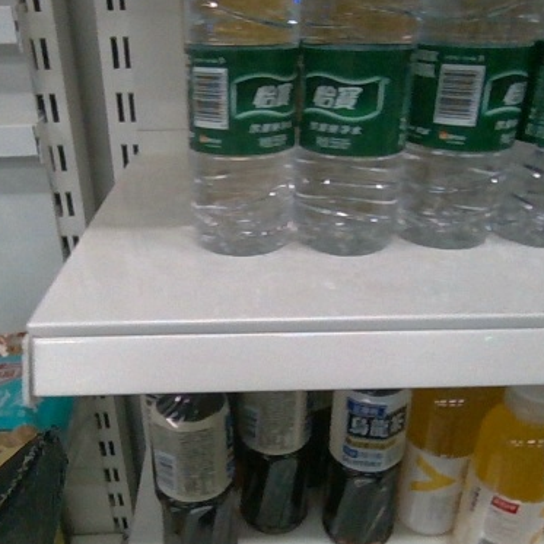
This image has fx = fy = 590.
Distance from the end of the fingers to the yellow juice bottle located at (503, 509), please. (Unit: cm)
Distance is 41 cm.
